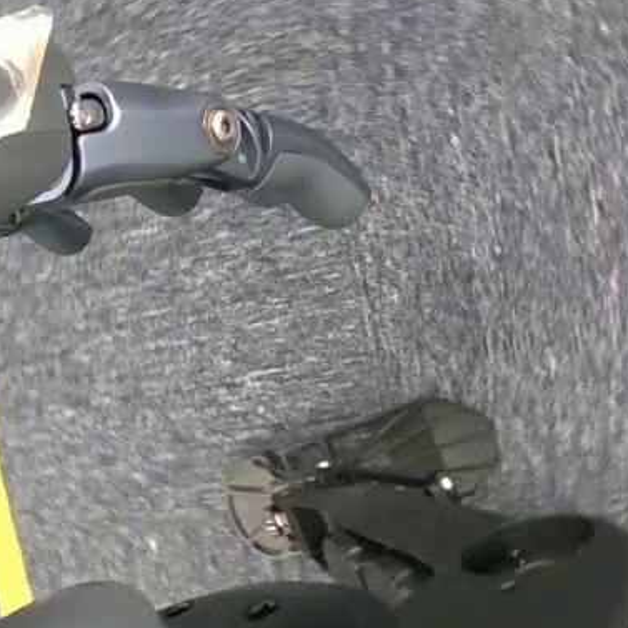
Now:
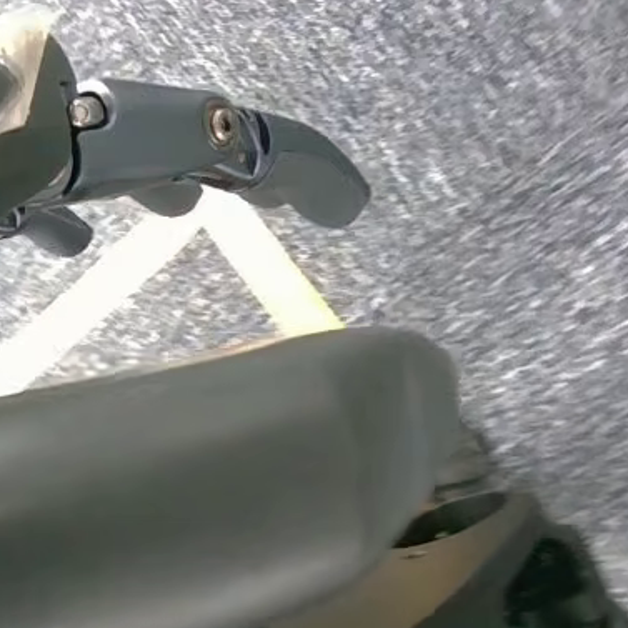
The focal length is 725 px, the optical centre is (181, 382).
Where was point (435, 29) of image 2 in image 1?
out of view
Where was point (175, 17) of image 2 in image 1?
out of view
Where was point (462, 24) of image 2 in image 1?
out of view
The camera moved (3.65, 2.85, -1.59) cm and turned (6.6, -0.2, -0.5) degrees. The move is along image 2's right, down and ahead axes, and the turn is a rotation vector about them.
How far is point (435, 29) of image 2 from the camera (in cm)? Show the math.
In image 1: out of view, so can't triangulate
Estimated depth ≈ 36.6 cm
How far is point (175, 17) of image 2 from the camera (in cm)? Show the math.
In image 1: out of view, so can't triangulate
Estimated depth ≈ 40.3 cm
